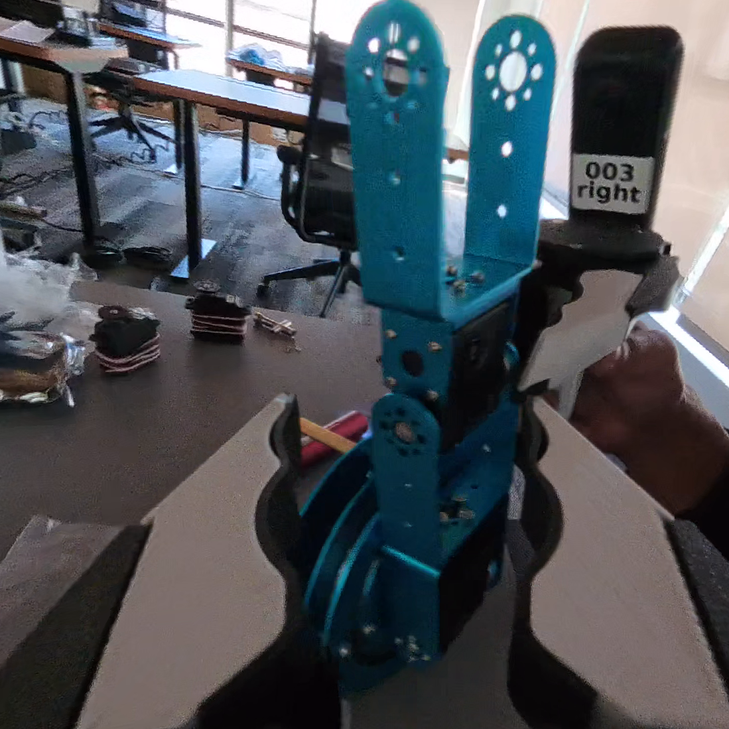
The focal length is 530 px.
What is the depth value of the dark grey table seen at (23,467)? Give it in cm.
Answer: 33.7
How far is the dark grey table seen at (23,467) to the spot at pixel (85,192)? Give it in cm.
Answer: 251.7
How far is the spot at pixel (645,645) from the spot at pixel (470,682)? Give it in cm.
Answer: 22.3
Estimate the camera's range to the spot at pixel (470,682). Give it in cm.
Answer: 24.5
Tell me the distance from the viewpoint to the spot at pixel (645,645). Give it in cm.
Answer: 6.1
